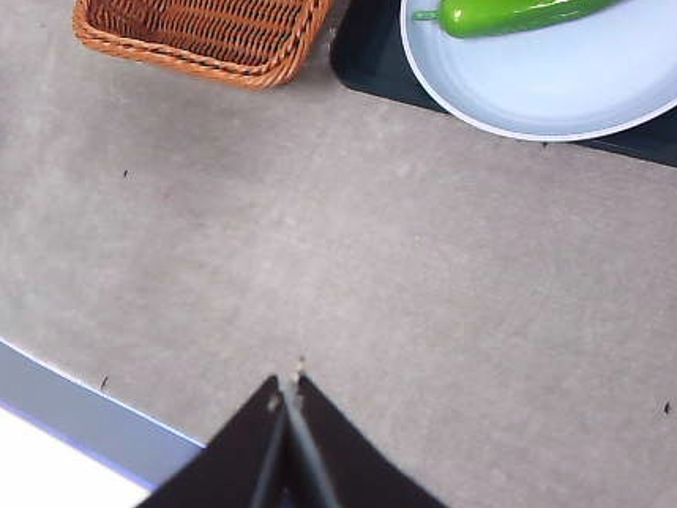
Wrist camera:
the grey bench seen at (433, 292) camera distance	43.9 cm
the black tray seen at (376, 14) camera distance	50.4 cm
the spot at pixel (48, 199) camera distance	55.1 cm
